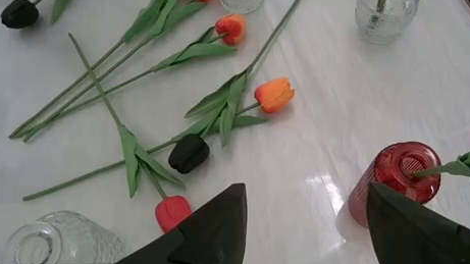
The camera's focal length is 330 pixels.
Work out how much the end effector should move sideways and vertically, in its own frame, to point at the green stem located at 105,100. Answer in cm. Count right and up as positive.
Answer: -22.4, -3.9
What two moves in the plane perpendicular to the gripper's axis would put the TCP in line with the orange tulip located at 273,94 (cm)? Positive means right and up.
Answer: -1.6, -2.5
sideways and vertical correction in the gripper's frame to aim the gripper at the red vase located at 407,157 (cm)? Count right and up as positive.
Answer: 8.4, -4.0
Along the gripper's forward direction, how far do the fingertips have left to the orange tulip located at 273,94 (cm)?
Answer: 27.3
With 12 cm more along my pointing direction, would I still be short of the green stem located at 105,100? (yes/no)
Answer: yes
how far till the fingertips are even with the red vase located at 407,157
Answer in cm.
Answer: 12.7
